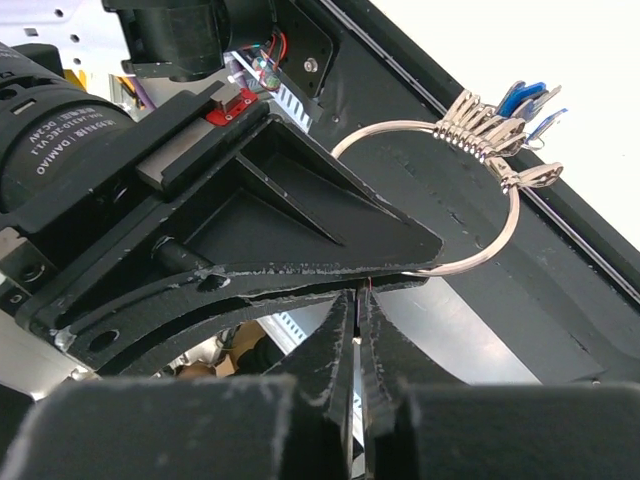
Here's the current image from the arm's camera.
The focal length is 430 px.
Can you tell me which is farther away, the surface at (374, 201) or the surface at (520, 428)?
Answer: the surface at (374, 201)
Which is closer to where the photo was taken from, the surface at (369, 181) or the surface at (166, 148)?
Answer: the surface at (166, 148)
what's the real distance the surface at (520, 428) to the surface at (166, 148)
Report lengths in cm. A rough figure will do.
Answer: 14 cm
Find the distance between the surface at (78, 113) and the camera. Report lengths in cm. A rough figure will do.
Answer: 17 cm
